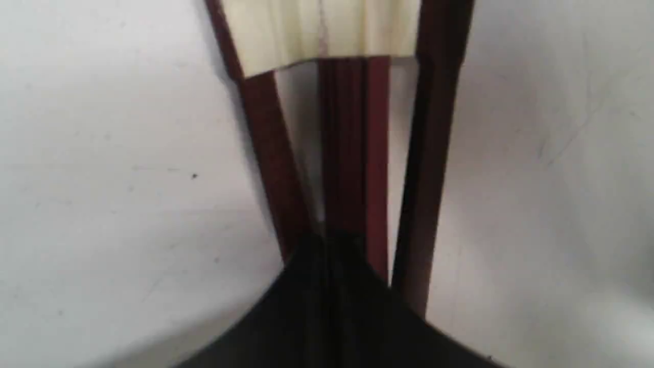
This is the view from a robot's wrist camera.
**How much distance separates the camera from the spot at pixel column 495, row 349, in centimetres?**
19.3 centimetres

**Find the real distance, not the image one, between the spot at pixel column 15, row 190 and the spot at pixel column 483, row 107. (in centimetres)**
13.9 centimetres

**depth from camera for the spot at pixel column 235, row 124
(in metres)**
0.116 metres

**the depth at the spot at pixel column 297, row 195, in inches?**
4.9 inches

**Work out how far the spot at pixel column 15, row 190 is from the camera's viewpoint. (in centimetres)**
9.4 centimetres

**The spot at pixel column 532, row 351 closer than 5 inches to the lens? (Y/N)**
N

